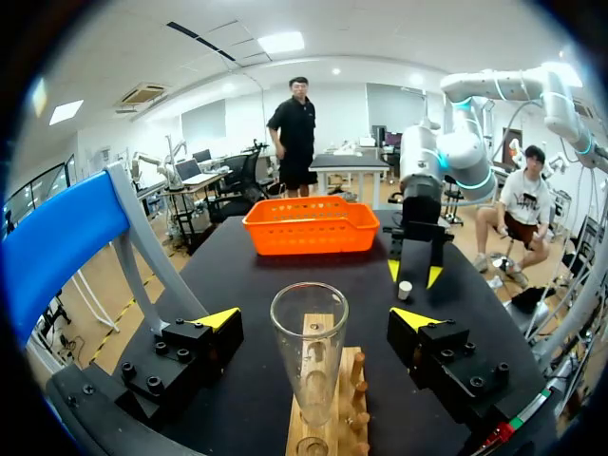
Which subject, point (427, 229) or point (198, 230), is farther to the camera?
point (198, 230)

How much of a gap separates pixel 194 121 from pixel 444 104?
23.359 ft

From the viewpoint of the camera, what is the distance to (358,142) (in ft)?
15.261

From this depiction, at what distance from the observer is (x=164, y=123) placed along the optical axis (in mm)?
3891

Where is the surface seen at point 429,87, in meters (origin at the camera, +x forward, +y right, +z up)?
(3.422, 2.963, 3.815)

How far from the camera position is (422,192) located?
27.3cm

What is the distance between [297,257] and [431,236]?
278mm

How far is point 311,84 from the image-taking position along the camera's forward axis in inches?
155.39

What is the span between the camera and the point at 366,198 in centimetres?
319.9

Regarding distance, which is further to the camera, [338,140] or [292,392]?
[338,140]

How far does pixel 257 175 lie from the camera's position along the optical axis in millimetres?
3803

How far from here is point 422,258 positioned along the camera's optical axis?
0.404m

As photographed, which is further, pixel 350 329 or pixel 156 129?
pixel 156 129

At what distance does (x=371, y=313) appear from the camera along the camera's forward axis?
291 millimetres

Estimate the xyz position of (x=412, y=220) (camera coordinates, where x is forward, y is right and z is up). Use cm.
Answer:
(32.3, 17.4, 2.9)

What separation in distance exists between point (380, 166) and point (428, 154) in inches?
54.05

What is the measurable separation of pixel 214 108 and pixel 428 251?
19.857 feet
